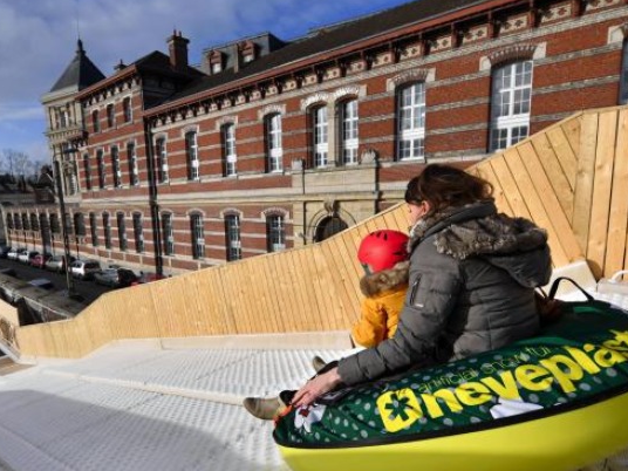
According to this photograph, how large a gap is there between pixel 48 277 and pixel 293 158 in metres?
21.4

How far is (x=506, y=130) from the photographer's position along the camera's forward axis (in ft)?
42.5

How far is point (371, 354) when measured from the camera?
2380 mm

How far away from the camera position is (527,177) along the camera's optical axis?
18.7 ft

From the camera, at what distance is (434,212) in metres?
2.41

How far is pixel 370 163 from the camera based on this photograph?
48.1 ft

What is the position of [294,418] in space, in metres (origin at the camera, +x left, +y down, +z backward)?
(0.12, 1.05, -2.39)

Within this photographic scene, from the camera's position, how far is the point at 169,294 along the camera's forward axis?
885 centimetres

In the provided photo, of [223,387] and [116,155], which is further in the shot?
[116,155]

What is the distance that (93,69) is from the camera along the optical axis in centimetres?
2940

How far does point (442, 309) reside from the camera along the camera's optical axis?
220 cm

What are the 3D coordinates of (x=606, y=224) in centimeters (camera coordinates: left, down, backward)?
(-310, -9, -530)

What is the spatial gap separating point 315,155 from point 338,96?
7.07ft

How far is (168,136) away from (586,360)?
21.2m

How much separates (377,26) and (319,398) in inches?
645

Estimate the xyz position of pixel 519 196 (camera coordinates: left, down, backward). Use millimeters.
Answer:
(-2408, -445, -5736)

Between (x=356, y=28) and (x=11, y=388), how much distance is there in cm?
1675

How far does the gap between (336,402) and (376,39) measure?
13702 mm

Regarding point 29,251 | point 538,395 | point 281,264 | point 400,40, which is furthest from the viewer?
point 29,251

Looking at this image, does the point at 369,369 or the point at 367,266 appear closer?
the point at 369,369

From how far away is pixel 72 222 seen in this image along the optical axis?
28.3 metres

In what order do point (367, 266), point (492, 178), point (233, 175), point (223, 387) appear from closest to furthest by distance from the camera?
point (367, 266), point (223, 387), point (492, 178), point (233, 175)

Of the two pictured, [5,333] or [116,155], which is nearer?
[5,333]
